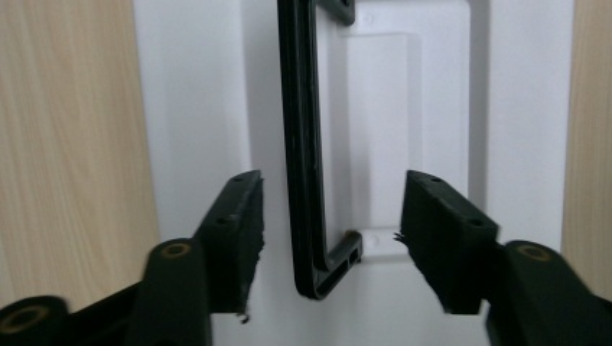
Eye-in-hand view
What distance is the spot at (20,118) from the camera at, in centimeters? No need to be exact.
About 28 cm.

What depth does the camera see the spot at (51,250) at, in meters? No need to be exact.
Estimated at 0.30 m.

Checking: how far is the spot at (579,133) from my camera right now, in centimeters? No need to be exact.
Its depth is about 26 cm.

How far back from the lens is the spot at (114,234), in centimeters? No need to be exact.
That's 30 cm.

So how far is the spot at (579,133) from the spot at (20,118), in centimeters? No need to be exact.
Estimated: 49 cm.

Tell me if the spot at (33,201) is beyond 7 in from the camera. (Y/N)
Y

